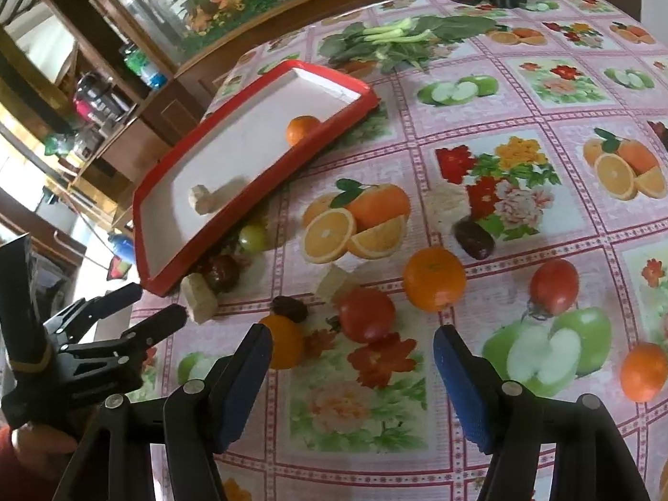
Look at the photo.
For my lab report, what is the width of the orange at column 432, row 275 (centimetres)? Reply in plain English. The width of the orange at column 432, row 275 is 3.5 cm.
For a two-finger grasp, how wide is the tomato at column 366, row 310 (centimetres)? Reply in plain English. The true width of the tomato at column 366, row 310 is 3.2 cm.
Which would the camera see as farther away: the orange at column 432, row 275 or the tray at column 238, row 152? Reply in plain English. Comparing how far the orange at column 432, row 275 and the tray at column 238, row 152 are from the camera, the farther is the tray.
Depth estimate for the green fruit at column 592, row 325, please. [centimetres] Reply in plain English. Relative to the camera, the green fruit at column 592, row 325 sits at a depth of 12.6 cm.
